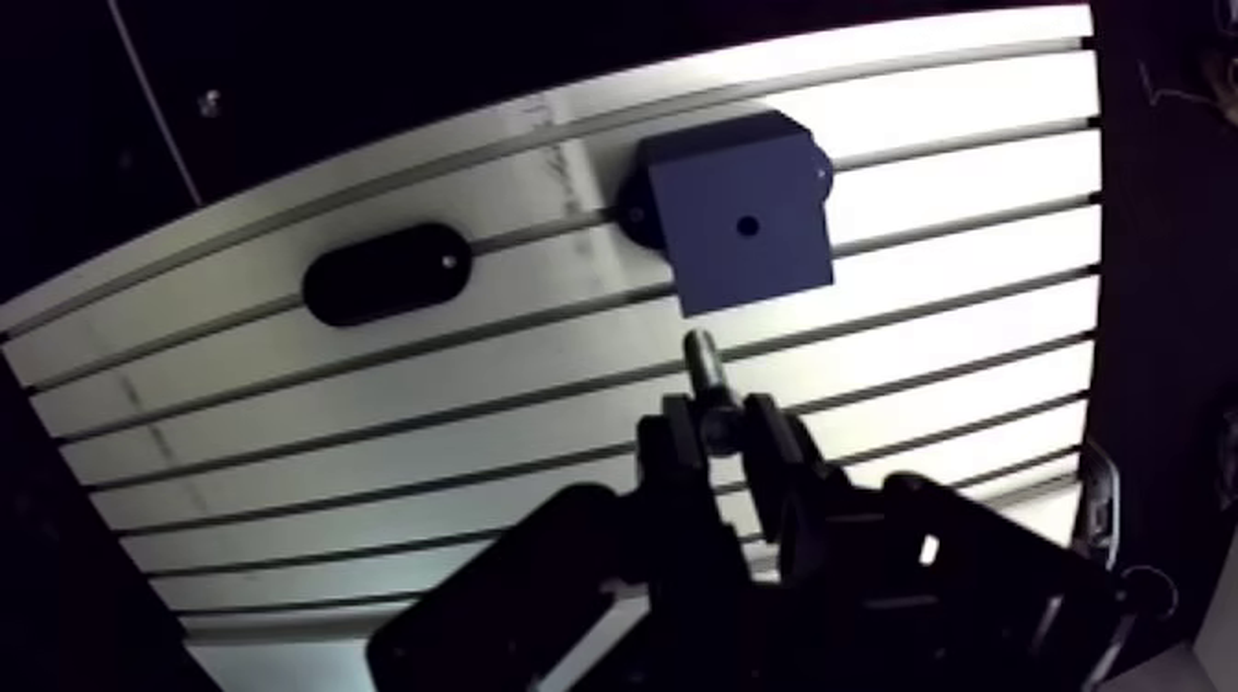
(1) Can you estimate how far the black oval holder @ x=385, y=273 is from the dark blue block @ x=737, y=210?
a: 19 centimeters b: 10 centimeters
Solution: a
(2) Camera-to-black oval holder range?
a: 38 centimeters b: 18 centimeters
Solution: a
(3) Can you tell how far the dark blue block is from the camera?
a: 15 centimeters b: 62 centimeters c: 30 centimeters d: 7 centimeters
Solution: c
(4) How far should the jaws open to grab the black oval holder?
a: 5 centimeters b: 10 centimeters c: 7 centimeters d: 3 centimeters
Solution: a
